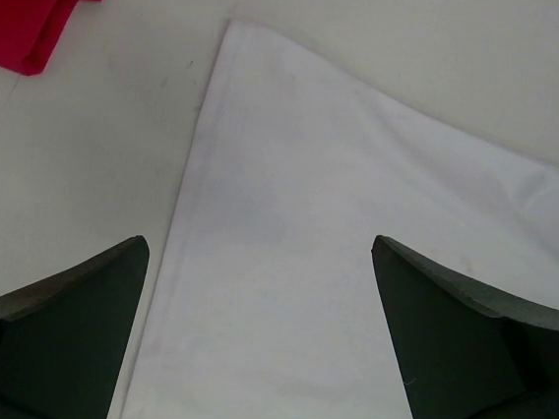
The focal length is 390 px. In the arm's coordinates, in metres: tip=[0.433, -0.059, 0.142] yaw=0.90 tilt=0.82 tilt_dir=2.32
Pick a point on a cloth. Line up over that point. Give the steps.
Cloth: at (6, 20)
Spot straight below the gripper: (232, 211)
Offset right in the picture ≈ -0.134 m
Offset up in the picture ≈ 0.118 m
Picture right, in the arm's axes = (cos(yaw), sin(yaw)) = (cos(0.90), sin(0.90)) = (0.622, 0.783)
Picture up, in the arm's axes = (-sin(yaw), cos(yaw)) = (-0.783, 0.622)
Move = offset right × picture right + offset up × picture up = -0.134 × (0.622, 0.783) + 0.118 × (-0.783, 0.622) = (-0.176, -0.032) m
Goal = tip + move = (0.433, -0.059) + (-0.176, -0.032) = (0.257, -0.091) m
Distance to move = √((-0.176)² + (-0.032)²) = 0.179 m
Lined up before moving (within 0.02 m)? 0.179 ≥ 0.02, so no
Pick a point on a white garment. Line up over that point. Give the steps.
White garment: at (266, 337)
Spot straight below the gripper: (232, 211)
Offset right in the picture ≈ 0.024 m
Offset up in the picture ≈ -0.096 m
Picture right, in the arm's axes = (cos(yaw), sin(yaw)) = (cos(0.90), sin(0.90)) = (0.622, 0.783)
Picture up, in the arm's axes = (-sin(yaw), cos(yaw)) = (-0.783, 0.622)
Move = offset right × picture right + offset up × picture up = 0.024 × (0.622, 0.783) + (-0.096) × (-0.783, 0.622) = (0.090, -0.041) m
Goal = tip + move = (0.433, -0.059) + (0.090, -0.041) = (0.523, -0.100) m
Distance to move = √(0.090² + (-0.041)²) = 0.099 m
Lined up before moving (within 0.02 m)? 0.099 ≥ 0.02, so no
